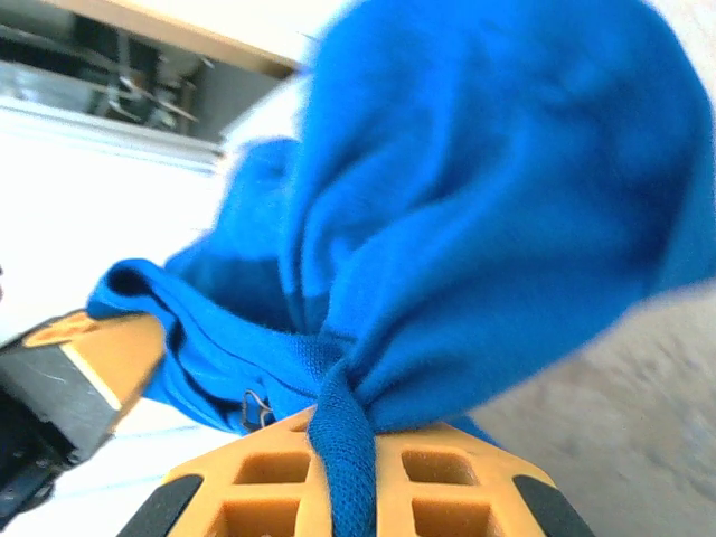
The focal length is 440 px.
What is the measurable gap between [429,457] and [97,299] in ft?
0.586

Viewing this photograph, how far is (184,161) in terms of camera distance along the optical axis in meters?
0.735

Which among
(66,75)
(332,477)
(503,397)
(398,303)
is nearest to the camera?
(332,477)

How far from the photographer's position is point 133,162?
27.72 inches

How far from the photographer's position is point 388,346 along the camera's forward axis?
3.27 inches

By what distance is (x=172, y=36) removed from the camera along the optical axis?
52.7 cm

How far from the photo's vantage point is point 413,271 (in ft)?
0.276

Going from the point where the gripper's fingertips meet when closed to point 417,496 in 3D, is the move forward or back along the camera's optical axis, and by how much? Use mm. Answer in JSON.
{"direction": "back", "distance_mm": 35}

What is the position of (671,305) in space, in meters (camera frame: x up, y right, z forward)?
(-0.017, 0.137, 0.189)

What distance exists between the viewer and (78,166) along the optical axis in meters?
0.659

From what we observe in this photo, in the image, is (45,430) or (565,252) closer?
(565,252)

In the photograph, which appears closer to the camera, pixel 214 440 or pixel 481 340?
pixel 481 340

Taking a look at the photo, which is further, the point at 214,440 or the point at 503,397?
the point at 214,440

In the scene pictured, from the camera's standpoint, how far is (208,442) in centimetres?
68.3

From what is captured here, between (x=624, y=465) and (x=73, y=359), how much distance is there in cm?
24.7

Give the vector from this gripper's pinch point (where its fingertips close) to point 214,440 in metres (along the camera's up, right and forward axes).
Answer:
(-0.229, -0.214, 0.568)

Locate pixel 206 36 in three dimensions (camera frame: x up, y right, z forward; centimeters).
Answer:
(27.7, -18.0, 52.9)

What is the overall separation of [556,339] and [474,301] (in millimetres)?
18

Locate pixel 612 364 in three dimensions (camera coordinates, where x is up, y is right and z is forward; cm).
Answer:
(-4.7, 12.2, 20.8)

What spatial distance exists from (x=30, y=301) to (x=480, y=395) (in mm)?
731

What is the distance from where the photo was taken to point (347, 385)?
3.17 inches

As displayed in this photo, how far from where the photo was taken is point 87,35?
2.812 meters

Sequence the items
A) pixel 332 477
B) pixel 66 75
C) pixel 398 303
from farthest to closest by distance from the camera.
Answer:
pixel 66 75 > pixel 398 303 > pixel 332 477

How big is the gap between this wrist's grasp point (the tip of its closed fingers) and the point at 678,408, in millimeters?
166

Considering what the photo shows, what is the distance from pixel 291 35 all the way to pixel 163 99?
3456 millimetres

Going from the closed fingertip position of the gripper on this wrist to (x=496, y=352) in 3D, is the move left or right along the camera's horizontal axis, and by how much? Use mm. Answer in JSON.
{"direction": "right", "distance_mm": 26}

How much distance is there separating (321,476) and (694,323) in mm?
189
